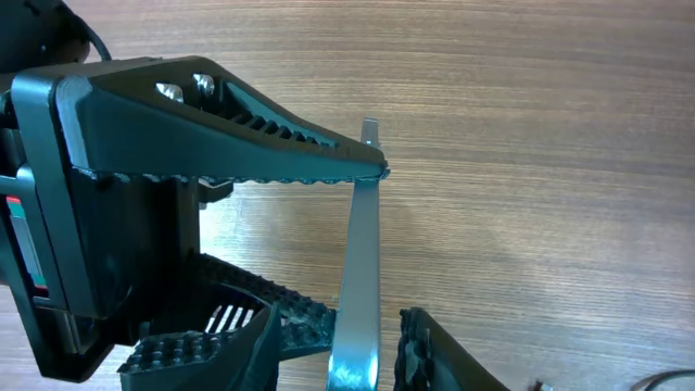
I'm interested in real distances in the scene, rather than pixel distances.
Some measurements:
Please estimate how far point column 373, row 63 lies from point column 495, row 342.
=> 317 mm
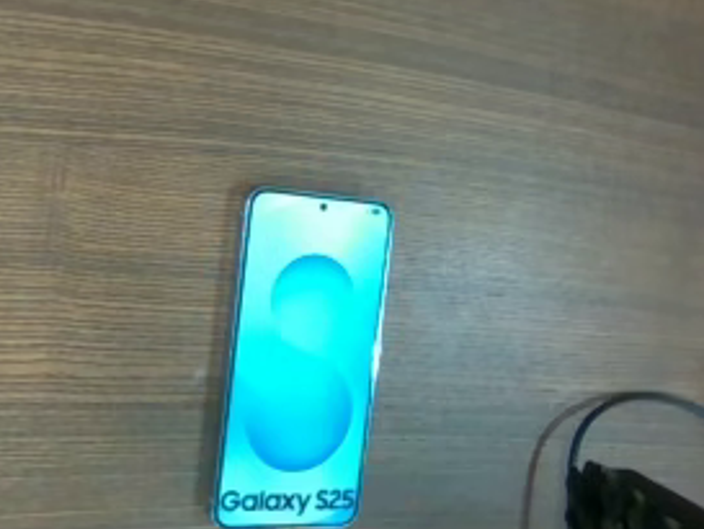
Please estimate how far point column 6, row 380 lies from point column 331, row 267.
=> 145 mm
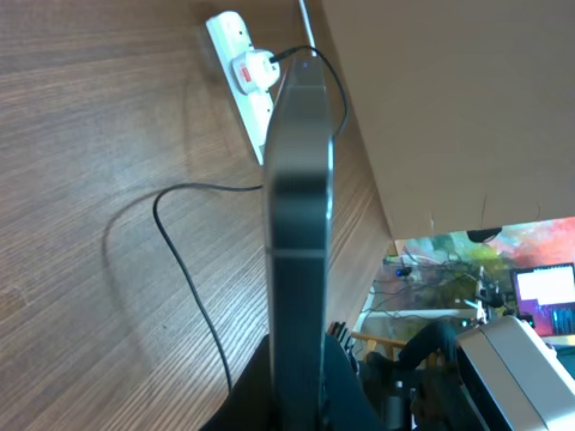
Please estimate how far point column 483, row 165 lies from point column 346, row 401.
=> 864 mm
